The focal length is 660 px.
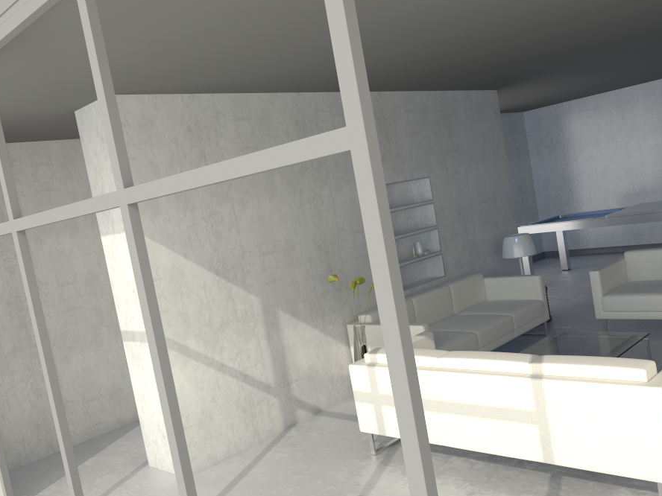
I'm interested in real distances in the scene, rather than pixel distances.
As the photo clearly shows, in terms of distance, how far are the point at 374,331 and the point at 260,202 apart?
53.1 inches

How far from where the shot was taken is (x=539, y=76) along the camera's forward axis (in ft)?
22.4

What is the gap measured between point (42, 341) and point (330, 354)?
2815 millimetres

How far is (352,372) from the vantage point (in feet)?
13.4

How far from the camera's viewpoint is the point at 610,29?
4.87 meters

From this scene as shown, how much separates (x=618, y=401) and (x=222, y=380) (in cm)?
264

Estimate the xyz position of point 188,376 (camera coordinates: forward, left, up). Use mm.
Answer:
(4397, 946, -853)

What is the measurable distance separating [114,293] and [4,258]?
49.7 inches

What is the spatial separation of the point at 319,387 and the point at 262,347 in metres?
0.66

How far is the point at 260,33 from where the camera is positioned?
334 centimetres

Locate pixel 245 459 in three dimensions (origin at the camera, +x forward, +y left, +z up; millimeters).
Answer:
(4461, 576, -1427)

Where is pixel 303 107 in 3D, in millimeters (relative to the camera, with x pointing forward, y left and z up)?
(5300, 216, 1121)

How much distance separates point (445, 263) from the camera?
21.2 ft

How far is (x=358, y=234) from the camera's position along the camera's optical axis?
563 centimetres

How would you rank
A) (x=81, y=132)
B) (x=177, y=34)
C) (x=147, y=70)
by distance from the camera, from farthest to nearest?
(x=81, y=132), (x=147, y=70), (x=177, y=34)

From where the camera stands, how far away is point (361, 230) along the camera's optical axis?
5.67 m

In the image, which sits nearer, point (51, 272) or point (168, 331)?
point (168, 331)

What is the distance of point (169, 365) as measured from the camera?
2147 millimetres

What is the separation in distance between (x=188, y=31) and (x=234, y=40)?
341 millimetres

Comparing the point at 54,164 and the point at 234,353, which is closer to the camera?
the point at 234,353

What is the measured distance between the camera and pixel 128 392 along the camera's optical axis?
5.83 meters

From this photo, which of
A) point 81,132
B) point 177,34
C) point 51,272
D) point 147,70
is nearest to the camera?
point 177,34
